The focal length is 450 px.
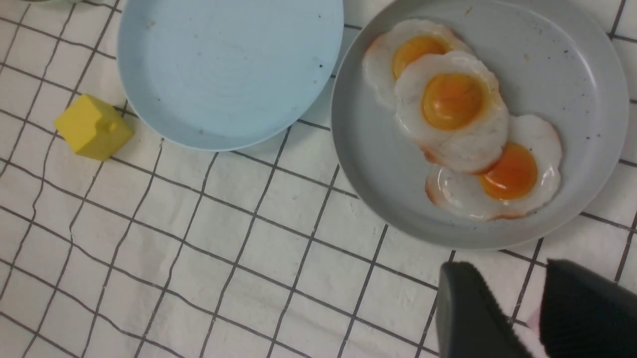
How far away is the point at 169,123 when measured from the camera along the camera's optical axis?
36.2 centimetres

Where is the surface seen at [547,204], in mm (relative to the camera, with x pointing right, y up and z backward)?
(141, -11, -293)

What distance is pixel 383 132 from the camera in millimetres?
325

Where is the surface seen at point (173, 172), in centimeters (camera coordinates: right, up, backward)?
(-12.4, 1.2, -36.2)

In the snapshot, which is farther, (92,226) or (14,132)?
(14,132)

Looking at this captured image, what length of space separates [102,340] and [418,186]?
0.27 meters

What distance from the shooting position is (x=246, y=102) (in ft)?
1.17

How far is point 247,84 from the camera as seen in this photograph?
35.7cm

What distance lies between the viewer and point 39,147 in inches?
15.58

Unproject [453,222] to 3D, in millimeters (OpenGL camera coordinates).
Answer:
(85, -24, -306)

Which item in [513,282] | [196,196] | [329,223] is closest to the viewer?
[513,282]

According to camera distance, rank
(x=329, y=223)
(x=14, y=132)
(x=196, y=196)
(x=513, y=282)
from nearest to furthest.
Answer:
(x=513, y=282), (x=329, y=223), (x=196, y=196), (x=14, y=132)

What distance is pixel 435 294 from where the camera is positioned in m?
0.30

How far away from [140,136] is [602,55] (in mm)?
343

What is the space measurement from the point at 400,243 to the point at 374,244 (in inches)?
0.70

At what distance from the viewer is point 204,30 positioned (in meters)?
0.37

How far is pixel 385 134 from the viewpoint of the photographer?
12.79 inches

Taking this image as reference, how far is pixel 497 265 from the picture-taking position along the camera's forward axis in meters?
0.30

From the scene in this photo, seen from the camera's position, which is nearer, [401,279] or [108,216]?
[401,279]

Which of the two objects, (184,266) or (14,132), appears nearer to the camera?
(184,266)

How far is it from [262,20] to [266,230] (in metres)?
0.17

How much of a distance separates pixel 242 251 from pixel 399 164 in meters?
0.13

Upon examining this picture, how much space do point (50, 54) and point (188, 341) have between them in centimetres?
28.4
